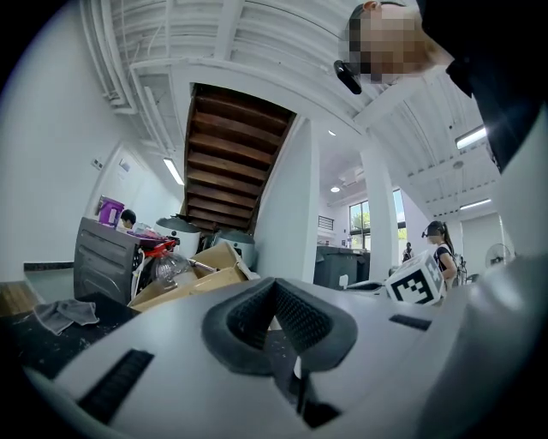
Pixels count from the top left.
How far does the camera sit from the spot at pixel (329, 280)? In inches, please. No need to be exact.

36 in

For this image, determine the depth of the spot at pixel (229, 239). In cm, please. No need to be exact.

142 cm

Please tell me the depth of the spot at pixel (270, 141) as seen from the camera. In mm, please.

1489 mm

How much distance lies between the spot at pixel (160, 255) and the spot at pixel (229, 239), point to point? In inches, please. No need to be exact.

34 in

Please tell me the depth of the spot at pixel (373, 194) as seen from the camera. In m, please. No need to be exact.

1.23 m

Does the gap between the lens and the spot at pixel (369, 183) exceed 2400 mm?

nope

